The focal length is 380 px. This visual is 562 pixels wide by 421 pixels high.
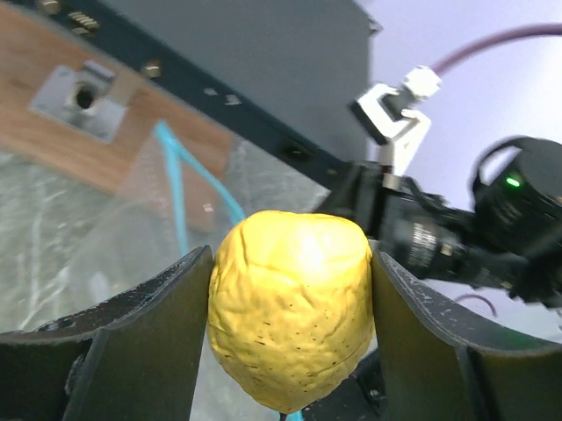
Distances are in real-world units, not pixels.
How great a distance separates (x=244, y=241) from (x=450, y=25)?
2.825ft

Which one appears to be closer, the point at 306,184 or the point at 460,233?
the point at 460,233

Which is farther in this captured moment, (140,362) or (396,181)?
(396,181)

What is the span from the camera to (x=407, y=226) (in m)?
0.24

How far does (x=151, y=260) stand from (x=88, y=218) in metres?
0.09

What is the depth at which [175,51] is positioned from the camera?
10.60 inches

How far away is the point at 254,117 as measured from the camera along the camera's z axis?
30.7cm

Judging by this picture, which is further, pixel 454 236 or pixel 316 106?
pixel 316 106

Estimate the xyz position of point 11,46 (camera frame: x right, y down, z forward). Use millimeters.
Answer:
(-351, -215, 521)

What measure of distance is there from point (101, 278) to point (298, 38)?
1.127 feet

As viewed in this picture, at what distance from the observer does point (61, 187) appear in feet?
1.58

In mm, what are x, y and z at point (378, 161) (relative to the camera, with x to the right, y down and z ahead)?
(68, -34, 259)

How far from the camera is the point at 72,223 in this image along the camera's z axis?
46.6cm

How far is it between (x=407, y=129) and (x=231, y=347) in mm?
191

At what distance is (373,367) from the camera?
2.045ft

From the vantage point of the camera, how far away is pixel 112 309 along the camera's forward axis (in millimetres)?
89

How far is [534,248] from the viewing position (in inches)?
8.60

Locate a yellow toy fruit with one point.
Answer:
(290, 320)
